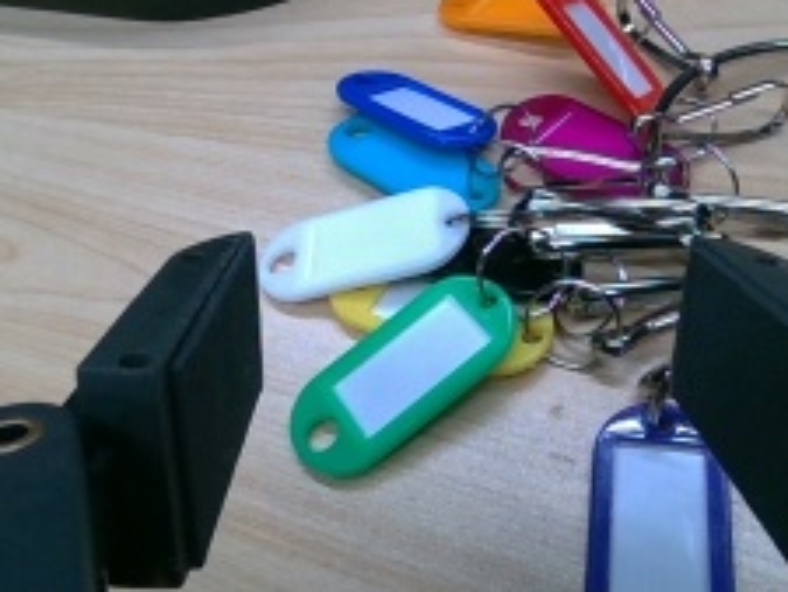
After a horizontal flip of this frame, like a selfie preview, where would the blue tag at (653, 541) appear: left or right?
left
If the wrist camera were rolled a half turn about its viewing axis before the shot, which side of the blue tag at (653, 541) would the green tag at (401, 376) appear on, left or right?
right
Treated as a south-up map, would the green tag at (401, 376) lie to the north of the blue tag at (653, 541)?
no
